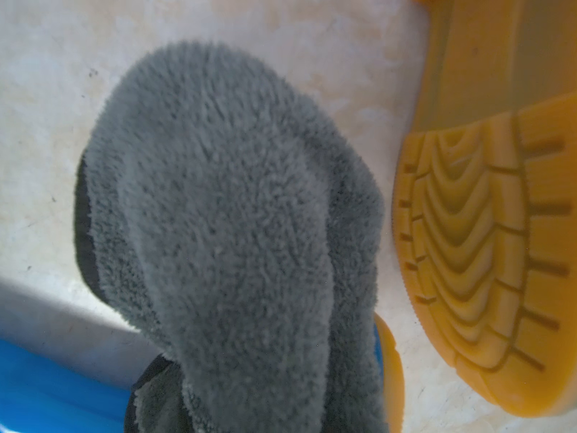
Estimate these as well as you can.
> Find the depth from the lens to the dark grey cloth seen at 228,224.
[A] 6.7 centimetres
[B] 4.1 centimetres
[A]
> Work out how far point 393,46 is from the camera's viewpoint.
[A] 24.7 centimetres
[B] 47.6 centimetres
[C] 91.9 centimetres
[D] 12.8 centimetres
[D]
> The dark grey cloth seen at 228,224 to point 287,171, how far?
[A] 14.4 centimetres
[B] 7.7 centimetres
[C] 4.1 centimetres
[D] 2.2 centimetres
[D]
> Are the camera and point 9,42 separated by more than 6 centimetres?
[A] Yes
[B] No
[A]
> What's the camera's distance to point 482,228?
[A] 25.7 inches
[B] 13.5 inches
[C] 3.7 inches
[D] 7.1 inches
[C]
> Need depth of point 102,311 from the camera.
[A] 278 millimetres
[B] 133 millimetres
[B]
